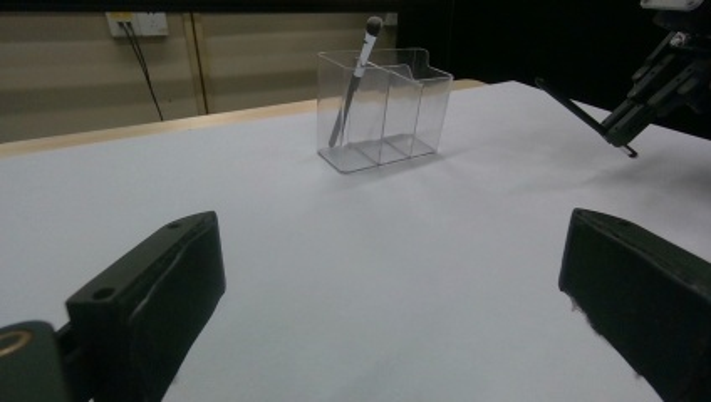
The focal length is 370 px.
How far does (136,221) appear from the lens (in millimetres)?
273

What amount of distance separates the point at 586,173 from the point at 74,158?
525mm

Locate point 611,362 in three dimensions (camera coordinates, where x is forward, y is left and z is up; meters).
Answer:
(0.200, -0.142, -0.090)

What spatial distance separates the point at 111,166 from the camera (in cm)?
33.7

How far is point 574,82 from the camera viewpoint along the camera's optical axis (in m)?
1.095

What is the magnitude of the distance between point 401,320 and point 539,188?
229 millimetres

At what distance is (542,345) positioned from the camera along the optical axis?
206mm

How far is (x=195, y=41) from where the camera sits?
1.343 metres

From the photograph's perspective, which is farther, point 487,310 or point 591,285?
point 487,310

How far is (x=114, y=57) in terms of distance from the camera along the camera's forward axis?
3.971 feet

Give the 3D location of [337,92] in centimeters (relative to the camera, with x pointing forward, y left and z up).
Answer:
(32.2, 1.6, 9.6)

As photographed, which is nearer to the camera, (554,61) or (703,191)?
(703,191)

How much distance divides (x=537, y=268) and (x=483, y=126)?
279mm

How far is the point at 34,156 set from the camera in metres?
0.343

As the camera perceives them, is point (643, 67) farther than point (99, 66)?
No

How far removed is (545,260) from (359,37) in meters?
1.742

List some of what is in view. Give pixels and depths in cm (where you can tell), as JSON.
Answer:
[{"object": "thin brush", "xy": [358, 79], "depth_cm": 30.6}, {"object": "clear plastic organizer", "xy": [386, 109]}]

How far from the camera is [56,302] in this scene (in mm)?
208
